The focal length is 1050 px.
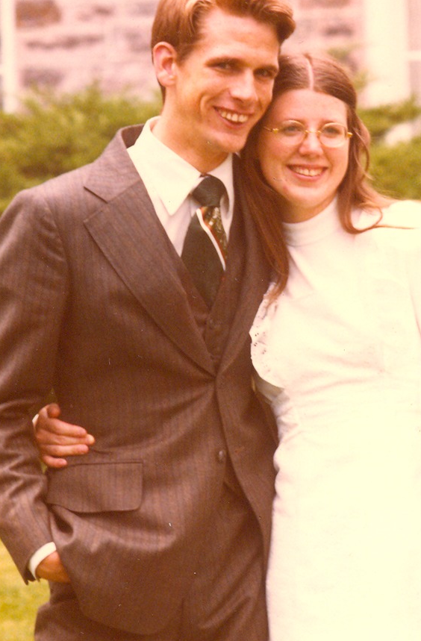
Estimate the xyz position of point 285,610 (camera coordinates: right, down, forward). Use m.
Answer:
(0.18, 0.69, 2.52)

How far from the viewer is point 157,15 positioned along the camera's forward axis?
2.62m

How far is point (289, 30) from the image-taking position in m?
2.62

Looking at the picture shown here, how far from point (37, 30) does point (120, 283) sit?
4.07 meters

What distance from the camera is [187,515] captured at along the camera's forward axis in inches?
96.3

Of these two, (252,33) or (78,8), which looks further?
(78,8)

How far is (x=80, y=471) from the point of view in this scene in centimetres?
248

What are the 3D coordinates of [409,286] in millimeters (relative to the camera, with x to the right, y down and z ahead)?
(478, -81, 2522)

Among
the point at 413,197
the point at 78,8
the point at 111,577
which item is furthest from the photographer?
the point at 78,8

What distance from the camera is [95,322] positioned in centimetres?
245

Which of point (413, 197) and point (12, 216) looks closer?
point (12, 216)

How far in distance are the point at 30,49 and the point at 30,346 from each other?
408cm

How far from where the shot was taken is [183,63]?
2.59 m

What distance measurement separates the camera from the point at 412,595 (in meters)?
2.45

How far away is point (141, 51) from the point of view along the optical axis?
5.89 m

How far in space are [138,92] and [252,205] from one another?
3.39 metres

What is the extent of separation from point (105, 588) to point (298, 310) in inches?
31.7

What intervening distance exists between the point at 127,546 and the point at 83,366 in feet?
1.41

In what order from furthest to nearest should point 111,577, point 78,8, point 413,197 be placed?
point 78,8, point 413,197, point 111,577

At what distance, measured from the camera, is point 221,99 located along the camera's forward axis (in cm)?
253

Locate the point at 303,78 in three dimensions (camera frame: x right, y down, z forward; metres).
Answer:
(0.23, -0.61, 2.64)

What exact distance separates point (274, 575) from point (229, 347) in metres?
0.56

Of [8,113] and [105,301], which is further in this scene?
[8,113]
